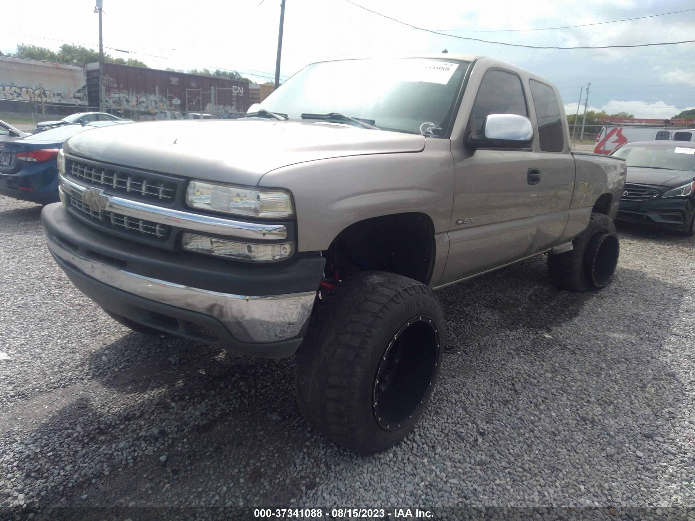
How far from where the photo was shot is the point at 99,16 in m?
25.6

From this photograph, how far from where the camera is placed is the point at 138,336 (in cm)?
330

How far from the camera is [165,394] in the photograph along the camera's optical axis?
8.68 feet

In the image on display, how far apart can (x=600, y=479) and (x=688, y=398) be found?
4.01ft

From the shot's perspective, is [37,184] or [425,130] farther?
[37,184]

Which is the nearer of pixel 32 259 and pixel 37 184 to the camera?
pixel 32 259

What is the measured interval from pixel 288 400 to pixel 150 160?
56.6 inches

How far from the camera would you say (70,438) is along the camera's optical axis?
2248mm

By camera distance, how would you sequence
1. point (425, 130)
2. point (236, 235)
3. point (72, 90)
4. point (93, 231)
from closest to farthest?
point (236, 235), point (93, 231), point (425, 130), point (72, 90)

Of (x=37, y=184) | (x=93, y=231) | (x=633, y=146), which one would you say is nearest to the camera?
(x=93, y=231)

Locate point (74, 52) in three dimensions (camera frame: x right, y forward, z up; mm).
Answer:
(-35844, 63844, 27346)

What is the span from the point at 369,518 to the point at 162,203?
1497 mm

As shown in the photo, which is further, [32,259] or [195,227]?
[32,259]

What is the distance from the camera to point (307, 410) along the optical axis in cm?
211

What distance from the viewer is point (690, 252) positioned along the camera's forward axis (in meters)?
7.09

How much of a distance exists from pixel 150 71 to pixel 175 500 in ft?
108

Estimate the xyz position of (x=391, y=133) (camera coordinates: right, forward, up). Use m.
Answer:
(0.23, 2.51, 0.66)

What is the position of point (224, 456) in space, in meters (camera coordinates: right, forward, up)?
(-0.56, 2.20, -0.89)

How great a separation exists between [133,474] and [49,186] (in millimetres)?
5587

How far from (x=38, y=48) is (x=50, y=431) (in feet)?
256

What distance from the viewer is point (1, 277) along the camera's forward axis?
4293 millimetres

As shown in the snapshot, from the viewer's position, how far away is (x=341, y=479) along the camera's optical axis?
6.92 feet

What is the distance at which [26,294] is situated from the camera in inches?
155
